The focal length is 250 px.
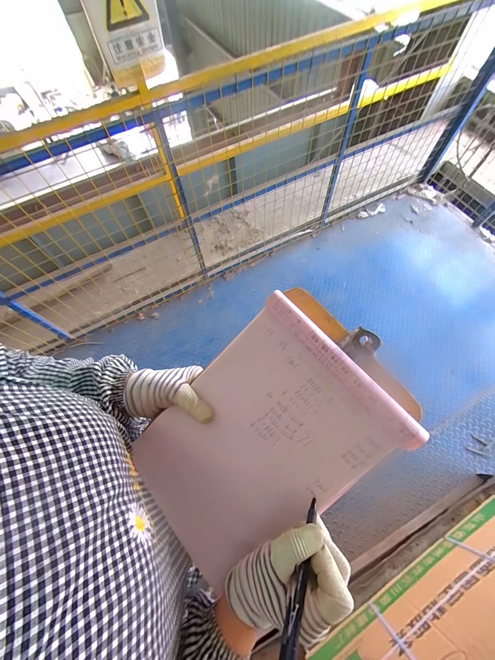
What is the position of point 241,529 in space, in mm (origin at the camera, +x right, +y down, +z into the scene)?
(-8, 235, 284)

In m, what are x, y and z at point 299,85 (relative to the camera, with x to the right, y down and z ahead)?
(0.217, -1.025, 1.108)

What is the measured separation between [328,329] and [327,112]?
5.904 feet

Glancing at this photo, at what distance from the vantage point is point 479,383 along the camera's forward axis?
1.422 meters

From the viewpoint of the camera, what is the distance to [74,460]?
0.194 m

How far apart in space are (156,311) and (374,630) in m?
1.760

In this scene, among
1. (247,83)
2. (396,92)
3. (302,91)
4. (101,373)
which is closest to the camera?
(101,373)

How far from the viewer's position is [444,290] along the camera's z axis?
1.725 metres

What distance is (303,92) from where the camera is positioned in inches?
44.73

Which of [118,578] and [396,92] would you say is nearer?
[118,578]

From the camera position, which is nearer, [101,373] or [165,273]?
[101,373]

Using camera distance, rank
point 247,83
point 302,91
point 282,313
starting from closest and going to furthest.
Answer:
point 282,313 → point 247,83 → point 302,91

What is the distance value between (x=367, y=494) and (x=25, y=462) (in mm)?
1468

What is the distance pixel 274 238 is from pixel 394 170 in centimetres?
94.8

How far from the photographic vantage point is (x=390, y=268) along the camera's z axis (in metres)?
1.744

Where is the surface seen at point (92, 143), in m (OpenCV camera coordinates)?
(-0.535, -0.635, 0.880)

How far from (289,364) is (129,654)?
0.255m

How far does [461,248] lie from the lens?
5.955ft

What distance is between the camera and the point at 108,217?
1165 mm

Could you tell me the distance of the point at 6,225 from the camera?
38.61 inches

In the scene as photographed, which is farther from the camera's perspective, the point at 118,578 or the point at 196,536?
the point at 196,536

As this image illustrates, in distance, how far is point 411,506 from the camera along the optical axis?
1185 mm

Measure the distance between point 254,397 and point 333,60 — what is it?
1.477m
